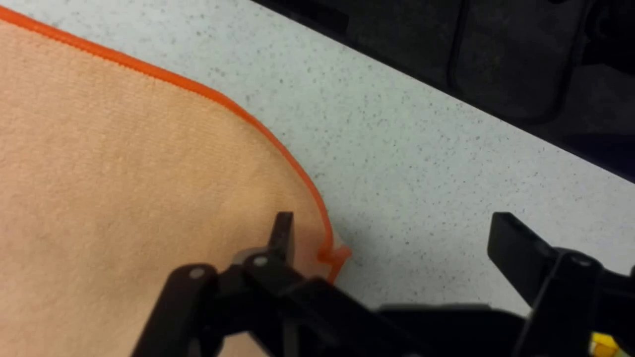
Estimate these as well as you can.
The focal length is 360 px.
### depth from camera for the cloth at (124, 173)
~17.2 cm

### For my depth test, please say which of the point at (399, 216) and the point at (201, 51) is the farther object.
The point at (399, 216)

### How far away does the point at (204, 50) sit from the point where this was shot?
~17.4 cm

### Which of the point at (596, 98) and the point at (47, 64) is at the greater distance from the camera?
The point at (596, 98)

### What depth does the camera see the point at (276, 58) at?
~18.7 cm

